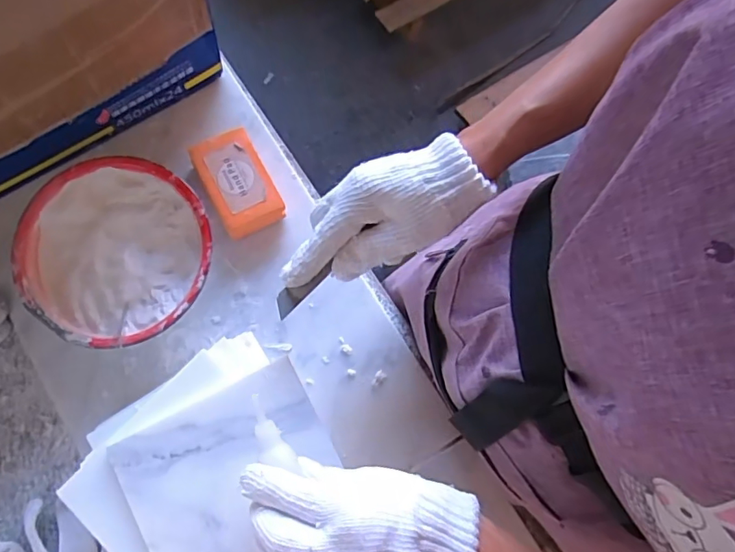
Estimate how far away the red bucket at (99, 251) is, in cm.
46.4
